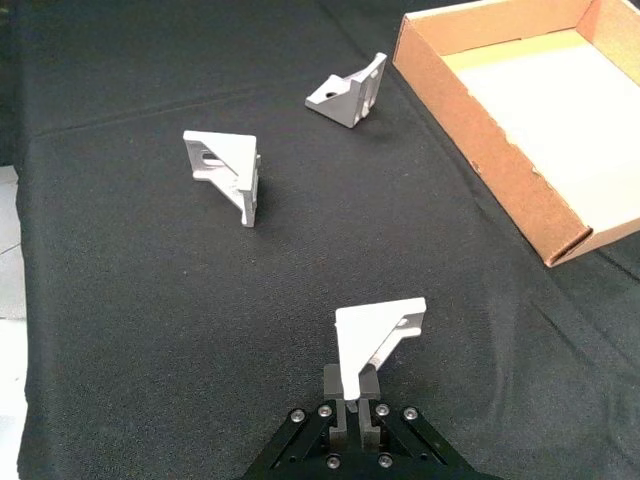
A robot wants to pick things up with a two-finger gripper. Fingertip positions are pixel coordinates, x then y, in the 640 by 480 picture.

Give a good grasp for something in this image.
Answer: [[312, 129], [406, 87]]

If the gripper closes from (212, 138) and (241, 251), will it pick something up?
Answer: Yes

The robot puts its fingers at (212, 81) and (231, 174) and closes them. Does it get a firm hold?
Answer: No

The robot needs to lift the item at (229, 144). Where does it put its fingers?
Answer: [[171, 157], [287, 215]]

